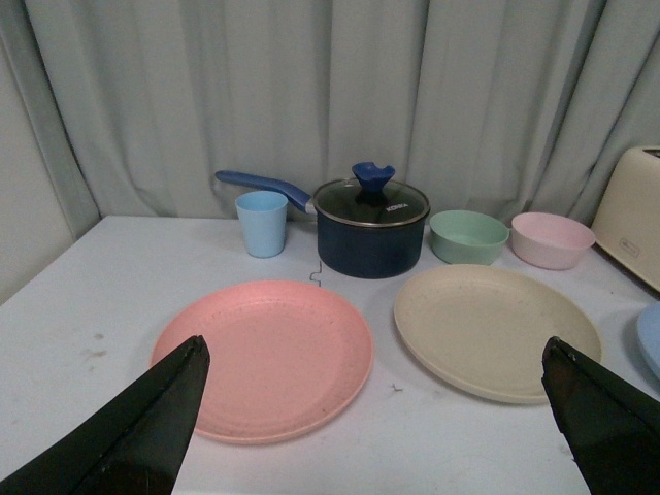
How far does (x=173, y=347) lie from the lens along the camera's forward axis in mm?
438

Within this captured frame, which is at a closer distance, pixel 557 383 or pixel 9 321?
pixel 557 383

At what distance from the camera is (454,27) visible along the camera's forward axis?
527mm

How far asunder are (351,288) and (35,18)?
0.546 meters

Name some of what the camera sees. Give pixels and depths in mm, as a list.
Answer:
- beige plate [495,330]: 485 mm
- pink plate [269,356]: 447 mm

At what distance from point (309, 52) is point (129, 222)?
421 mm

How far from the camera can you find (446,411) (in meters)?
0.394

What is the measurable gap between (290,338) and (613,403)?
0.414m

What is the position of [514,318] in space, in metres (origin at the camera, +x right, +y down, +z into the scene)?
(0.225, 0.079, 0.502)

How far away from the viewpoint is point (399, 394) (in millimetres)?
411

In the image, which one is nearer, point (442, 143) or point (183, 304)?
point (183, 304)

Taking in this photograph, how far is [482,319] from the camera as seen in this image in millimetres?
501

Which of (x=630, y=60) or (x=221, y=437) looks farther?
(x=630, y=60)

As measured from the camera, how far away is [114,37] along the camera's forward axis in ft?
1.821

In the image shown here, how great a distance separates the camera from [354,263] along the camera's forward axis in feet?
1.886

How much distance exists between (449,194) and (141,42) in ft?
1.649

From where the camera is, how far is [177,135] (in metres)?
0.623

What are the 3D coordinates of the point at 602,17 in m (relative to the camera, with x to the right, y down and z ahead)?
(0.356, -0.309, 0.533)
